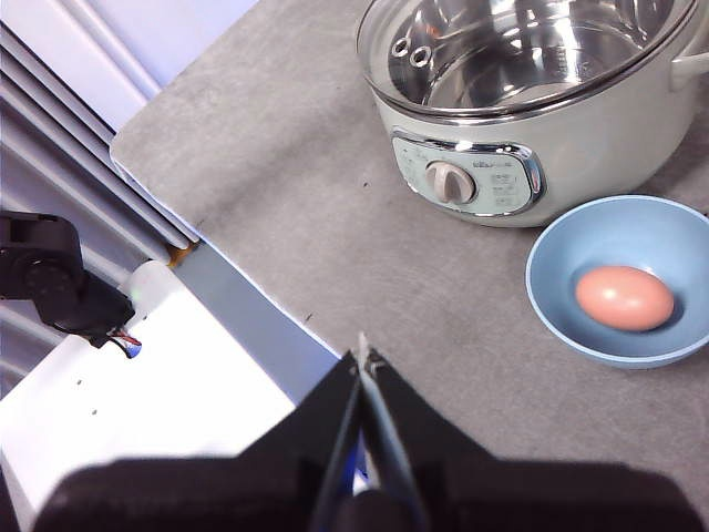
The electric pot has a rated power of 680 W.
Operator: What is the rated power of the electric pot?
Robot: The electric pot has a rated power of 680 W.
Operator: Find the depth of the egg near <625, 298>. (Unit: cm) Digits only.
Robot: 32.4
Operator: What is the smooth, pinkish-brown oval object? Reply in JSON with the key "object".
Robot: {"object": "egg"}
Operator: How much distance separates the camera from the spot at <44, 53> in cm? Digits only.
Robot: 119.6
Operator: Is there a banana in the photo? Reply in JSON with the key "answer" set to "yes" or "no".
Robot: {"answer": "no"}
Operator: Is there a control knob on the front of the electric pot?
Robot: Yes, there is a round control knob on the front of the pot.
